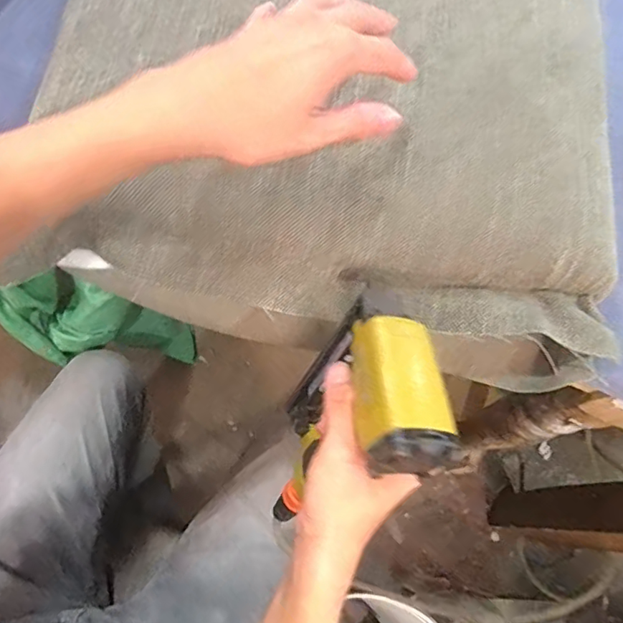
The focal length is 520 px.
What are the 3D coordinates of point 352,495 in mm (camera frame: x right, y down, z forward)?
(23, 114, 322)

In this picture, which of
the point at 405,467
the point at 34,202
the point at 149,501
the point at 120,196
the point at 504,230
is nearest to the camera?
the point at 34,202

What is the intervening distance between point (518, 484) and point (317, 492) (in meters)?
1.04

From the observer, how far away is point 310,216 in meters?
0.37

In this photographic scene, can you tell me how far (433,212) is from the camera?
391mm

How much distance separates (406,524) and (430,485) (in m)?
0.11

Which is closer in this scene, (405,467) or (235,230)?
(405,467)

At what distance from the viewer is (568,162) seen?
1.352ft

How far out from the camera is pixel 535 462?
124.5 cm

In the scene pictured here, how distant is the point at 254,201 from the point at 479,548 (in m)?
1.01

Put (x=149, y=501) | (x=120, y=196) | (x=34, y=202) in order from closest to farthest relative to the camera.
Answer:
(x=34, y=202), (x=120, y=196), (x=149, y=501)

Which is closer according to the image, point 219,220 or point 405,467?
point 405,467

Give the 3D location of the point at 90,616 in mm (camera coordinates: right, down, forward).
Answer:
(-223, 307, 483)

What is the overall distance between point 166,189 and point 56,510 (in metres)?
0.38

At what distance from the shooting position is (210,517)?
580 millimetres

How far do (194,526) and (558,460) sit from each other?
0.94m

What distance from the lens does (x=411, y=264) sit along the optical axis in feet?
1.30

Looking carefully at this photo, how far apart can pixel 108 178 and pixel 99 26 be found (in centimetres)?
20.6

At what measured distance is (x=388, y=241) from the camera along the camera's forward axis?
390 mm

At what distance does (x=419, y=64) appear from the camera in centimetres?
42.7

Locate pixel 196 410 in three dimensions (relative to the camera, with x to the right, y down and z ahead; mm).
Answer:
(-260, 222, 1127)

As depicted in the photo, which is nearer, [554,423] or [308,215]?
[308,215]

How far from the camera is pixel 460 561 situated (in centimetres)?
109.1
